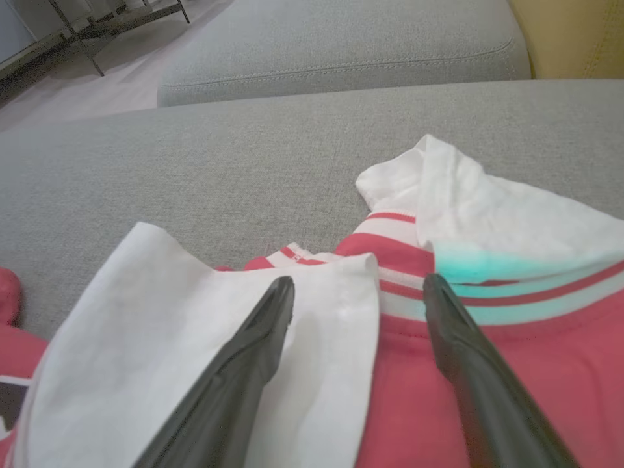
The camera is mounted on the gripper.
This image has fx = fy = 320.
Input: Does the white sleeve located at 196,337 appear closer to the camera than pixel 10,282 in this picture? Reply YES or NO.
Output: YES
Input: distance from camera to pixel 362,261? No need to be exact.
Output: 104 millimeters
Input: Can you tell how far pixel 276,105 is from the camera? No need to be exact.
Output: 292 millimeters
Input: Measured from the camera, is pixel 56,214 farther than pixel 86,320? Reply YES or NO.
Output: YES
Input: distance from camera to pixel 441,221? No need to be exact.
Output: 115 millimeters
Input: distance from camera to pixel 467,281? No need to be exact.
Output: 105 millimeters
